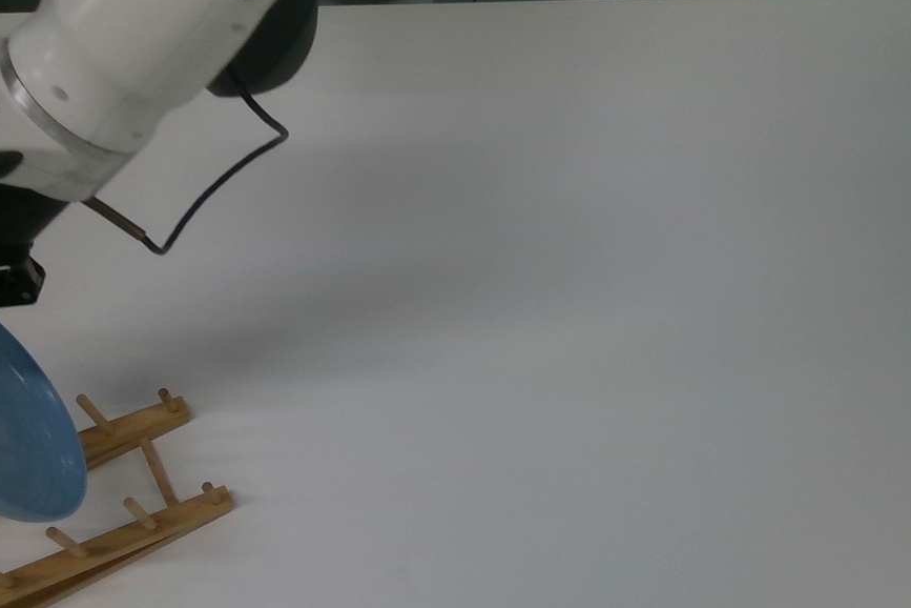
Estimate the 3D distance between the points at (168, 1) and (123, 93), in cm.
5.8
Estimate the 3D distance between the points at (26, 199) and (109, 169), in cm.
4.9
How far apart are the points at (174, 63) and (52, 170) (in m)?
0.094
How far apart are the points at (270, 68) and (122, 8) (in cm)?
14.3
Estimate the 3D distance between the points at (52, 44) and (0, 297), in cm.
19.6
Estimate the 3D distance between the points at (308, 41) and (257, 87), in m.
0.044
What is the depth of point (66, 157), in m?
0.498
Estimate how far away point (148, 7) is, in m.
0.451
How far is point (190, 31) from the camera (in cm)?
46.1
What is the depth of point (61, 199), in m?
0.547
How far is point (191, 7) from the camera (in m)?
0.453
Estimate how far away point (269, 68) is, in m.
0.586
